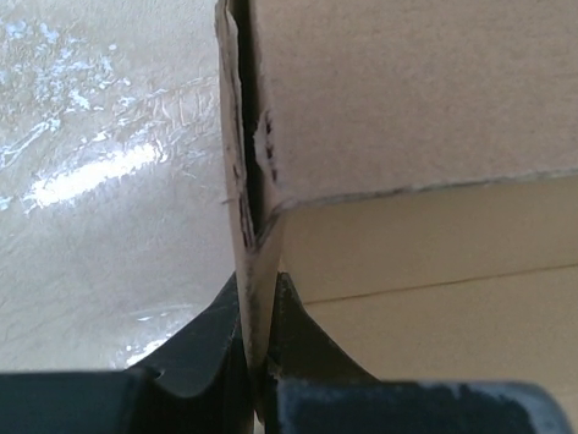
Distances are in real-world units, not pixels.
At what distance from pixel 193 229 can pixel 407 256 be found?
99mm

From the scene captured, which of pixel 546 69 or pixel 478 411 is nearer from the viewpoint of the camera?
pixel 478 411

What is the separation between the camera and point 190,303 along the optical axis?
23.0 centimetres

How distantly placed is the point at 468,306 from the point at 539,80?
7.10 inches

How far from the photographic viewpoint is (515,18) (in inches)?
2.96

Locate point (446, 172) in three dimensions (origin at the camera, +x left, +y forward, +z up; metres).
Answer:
(-0.021, 0.063, 0.006)

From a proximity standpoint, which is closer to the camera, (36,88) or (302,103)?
(302,103)

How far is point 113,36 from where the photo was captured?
21.0cm

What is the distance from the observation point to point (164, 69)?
0.214 meters

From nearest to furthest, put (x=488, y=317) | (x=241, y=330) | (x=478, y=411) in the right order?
(x=478, y=411) → (x=241, y=330) → (x=488, y=317)

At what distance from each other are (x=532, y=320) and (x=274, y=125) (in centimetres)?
21.3

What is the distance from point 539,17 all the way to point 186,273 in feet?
0.613

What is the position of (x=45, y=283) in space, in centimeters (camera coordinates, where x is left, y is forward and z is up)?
(11.3, 22.2, -3.1)

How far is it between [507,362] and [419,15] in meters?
0.203

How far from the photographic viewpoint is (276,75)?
0.235 ft

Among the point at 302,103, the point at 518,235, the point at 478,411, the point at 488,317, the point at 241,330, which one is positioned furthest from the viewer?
the point at 488,317

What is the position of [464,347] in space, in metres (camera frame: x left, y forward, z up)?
(-0.084, 0.230, -0.063)

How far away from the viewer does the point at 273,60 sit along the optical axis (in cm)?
7.3

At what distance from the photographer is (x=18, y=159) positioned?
21.3cm

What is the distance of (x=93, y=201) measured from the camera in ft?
0.719

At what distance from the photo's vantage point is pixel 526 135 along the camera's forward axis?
0.215 ft

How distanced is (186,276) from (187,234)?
21mm
